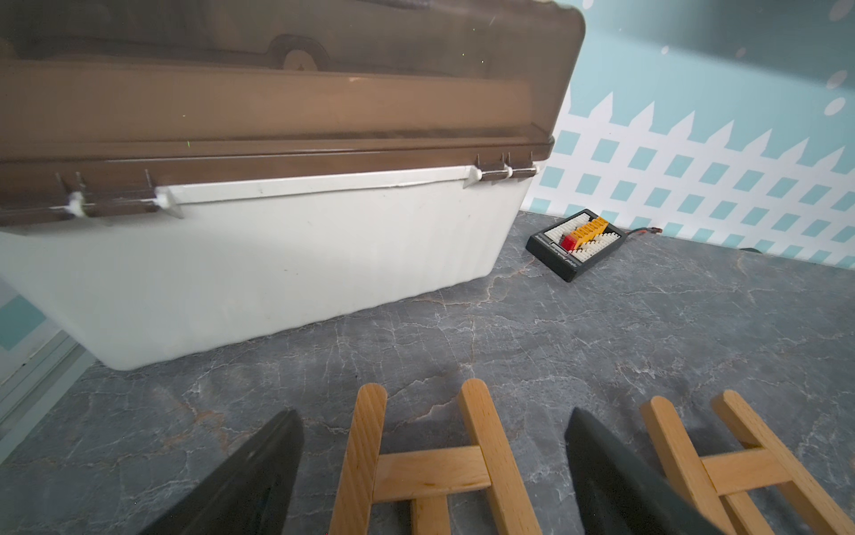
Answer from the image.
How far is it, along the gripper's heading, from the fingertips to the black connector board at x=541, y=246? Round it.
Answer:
~26 cm.
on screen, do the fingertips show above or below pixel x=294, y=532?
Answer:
Above.
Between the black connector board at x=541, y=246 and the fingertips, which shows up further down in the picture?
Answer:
The fingertips.
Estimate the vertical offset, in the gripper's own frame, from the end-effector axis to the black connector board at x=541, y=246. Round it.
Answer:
Down 6 cm.
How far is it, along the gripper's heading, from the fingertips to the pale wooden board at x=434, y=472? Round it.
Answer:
~3 cm.
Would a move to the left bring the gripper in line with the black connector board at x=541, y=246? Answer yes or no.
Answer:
No.
